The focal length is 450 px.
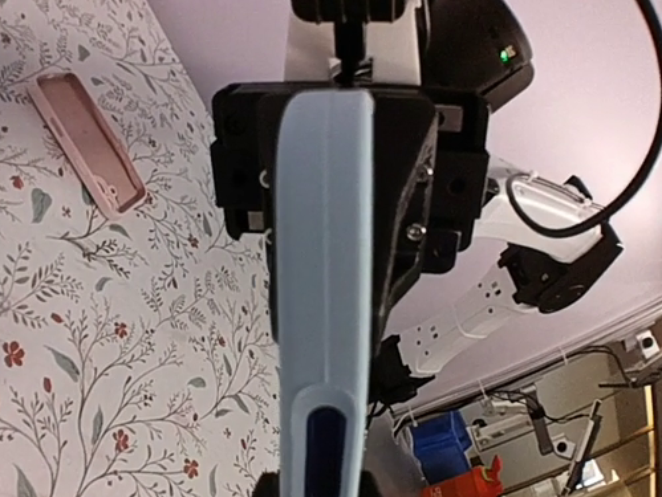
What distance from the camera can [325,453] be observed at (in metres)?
0.06

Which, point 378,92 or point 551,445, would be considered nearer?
point 378,92

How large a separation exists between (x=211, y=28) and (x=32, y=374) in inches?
25.96

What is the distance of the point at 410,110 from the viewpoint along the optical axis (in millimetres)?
129

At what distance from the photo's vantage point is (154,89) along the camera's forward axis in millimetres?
546

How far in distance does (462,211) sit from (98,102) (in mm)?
403

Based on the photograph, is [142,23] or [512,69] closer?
[512,69]

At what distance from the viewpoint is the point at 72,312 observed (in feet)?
0.91

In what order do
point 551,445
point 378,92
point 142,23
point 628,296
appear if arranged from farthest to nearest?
point 551,445 > point 628,296 > point 142,23 > point 378,92

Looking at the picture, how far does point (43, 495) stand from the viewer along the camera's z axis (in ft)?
0.62

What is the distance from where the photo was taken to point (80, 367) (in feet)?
0.86

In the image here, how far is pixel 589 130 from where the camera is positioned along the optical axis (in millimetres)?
699

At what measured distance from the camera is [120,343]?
0.31m

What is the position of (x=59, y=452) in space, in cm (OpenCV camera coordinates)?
(-16.0, 12.0, 21.5)

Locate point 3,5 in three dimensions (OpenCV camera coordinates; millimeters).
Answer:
(-302, -231, 303)

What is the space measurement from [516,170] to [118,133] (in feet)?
1.25

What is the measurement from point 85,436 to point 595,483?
18.398 ft

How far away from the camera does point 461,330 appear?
537mm

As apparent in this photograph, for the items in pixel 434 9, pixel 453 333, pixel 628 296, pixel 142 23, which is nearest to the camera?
pixel 434 9

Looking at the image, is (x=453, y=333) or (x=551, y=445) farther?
(x=551, y=445)

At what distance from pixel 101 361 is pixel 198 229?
0.24 m

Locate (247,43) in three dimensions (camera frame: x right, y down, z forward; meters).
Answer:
(-0.139, -0.349, 0.705)

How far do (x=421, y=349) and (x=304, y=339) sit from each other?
0.55m
